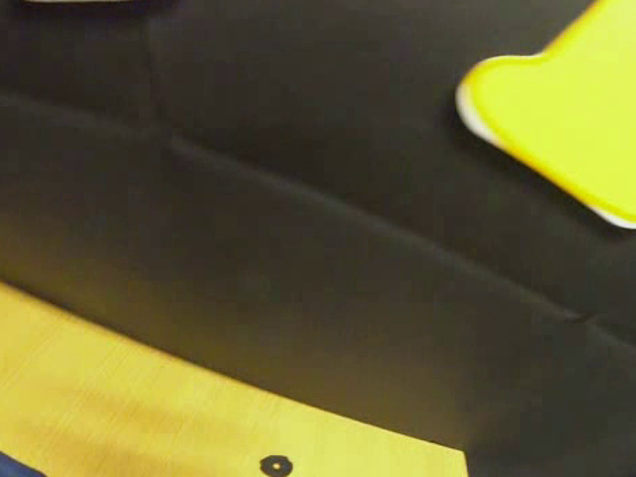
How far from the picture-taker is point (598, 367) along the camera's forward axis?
0.895 feet

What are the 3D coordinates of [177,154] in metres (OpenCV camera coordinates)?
(-0.082, -0.059, 0.243)

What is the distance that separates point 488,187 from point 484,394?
0.208 m

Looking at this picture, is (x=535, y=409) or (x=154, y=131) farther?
(x=535, y=409)

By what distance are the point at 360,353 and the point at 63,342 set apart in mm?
283

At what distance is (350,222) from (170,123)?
0.406ft

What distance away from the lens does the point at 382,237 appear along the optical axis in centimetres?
25.0

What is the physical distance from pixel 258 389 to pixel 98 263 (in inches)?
7.95

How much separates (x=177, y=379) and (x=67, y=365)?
0.357 ft

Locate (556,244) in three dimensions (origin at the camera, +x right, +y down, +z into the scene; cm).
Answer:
(13.8, -0.2, 22.9)

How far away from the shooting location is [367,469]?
1.117 feet

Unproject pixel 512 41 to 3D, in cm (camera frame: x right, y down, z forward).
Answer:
(8.4, -11.4, 17.6)

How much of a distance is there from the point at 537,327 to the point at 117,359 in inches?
14.21

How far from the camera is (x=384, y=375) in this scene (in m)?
0.330

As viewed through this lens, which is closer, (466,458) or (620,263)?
(620,263)

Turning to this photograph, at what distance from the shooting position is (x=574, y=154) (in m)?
0.197

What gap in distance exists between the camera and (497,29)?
175mm

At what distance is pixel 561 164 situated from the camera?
0.201m

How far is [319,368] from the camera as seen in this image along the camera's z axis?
342 mm

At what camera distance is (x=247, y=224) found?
26.4 cm

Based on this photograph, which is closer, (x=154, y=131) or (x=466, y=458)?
(x=154, y=131)
